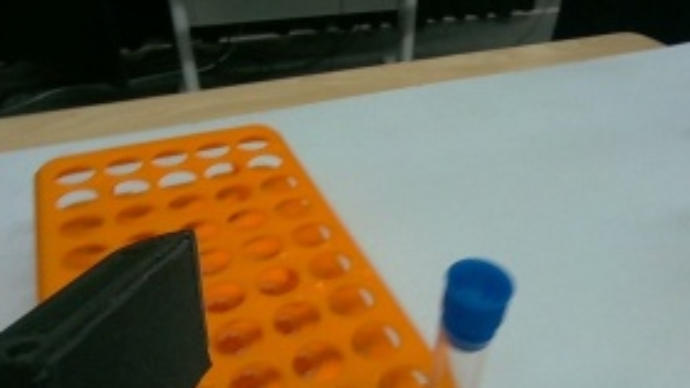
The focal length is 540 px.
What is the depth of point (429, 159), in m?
0.40
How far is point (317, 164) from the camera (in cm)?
37.8
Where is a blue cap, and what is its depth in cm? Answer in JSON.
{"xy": [478, 287], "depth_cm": 12.5}
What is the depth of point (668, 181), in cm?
39.7
